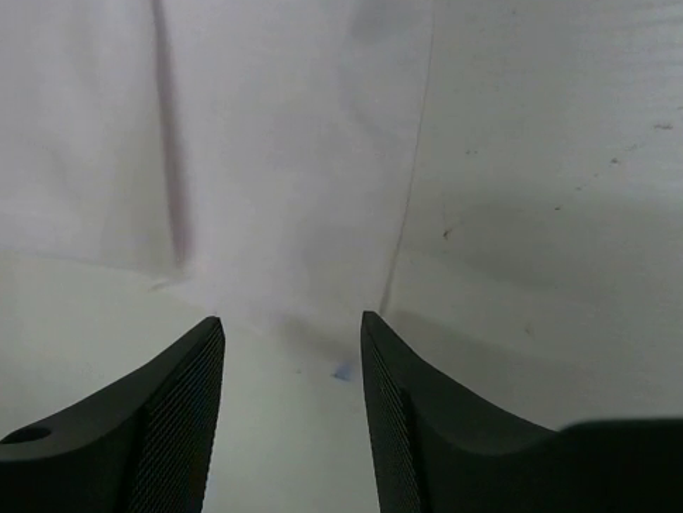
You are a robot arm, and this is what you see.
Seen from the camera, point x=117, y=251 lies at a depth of 241 mm.
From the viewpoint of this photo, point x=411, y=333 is 170 mm away.
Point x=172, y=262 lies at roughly 222 mm from the camera.
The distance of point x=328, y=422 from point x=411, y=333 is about 49 mm.
